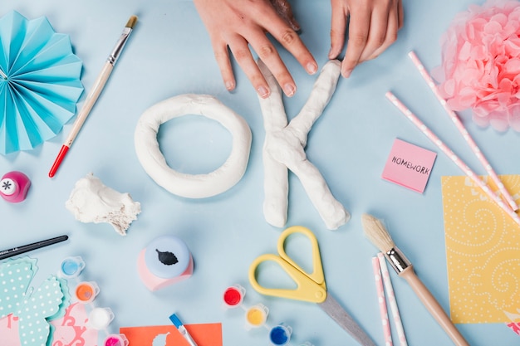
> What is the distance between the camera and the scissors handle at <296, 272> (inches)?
29.8 inches
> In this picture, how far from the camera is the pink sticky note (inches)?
31.4 inches
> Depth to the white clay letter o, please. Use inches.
30.1 inches
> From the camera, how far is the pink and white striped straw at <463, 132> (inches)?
31.7 inches
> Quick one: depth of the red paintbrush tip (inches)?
31.1 inches
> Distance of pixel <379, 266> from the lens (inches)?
30.4 inches
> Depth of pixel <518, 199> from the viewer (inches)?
31.2 inches
